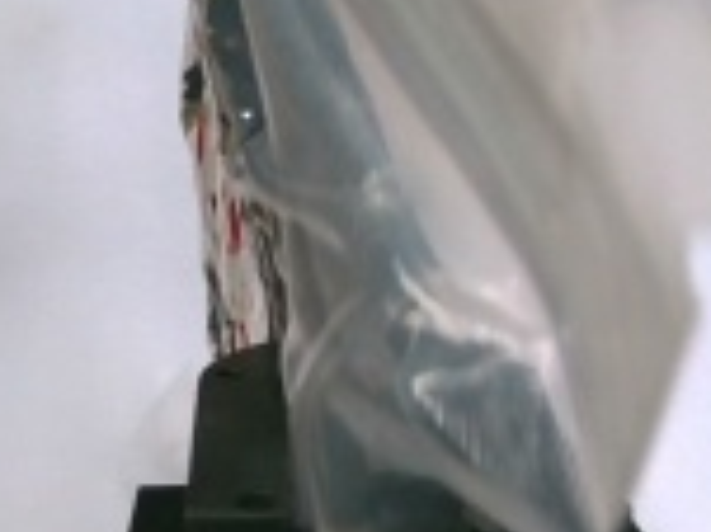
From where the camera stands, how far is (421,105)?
3.16 inches

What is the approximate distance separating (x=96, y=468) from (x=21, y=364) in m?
0.054

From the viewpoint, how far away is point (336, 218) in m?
0.080

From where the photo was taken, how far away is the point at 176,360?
35.8 cm

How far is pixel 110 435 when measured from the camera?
33.4 centimetres

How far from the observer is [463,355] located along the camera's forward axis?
0.081 m

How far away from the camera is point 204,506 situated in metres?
0.077

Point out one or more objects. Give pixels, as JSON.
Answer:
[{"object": "bag", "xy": [501, 148]}]

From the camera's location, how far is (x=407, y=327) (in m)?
0.080

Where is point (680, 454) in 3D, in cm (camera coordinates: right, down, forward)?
(10.8, 6.4, 34.9)

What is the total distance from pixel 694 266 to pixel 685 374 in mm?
55

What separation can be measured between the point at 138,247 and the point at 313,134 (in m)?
0.325

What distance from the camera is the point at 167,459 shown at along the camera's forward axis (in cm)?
32.9

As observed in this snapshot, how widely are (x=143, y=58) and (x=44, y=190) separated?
0.321 ft

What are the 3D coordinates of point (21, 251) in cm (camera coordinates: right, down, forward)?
(-13.0, -0.5, 39.0)
